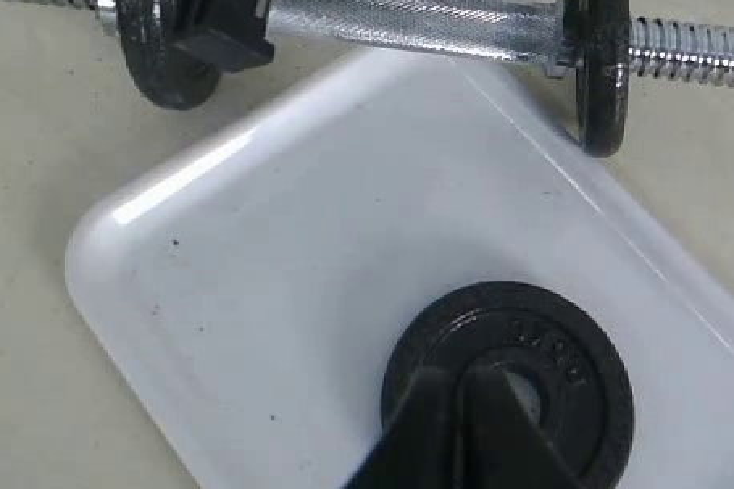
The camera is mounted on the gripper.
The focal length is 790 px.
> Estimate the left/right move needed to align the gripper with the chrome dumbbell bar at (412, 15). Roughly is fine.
Left 0.02 metres
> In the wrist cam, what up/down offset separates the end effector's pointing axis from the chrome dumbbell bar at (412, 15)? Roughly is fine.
Up 0.04 metres
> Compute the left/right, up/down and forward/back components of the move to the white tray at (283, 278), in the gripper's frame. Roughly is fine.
Left 0.07 metres; down 0.06 metres; forward 0.18 metres
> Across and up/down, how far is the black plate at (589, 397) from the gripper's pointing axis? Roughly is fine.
Right 0.04 metres; down 0.09 metres
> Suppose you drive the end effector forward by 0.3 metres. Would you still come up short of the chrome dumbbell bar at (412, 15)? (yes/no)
No
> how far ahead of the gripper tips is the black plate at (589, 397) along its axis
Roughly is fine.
0.15 metres
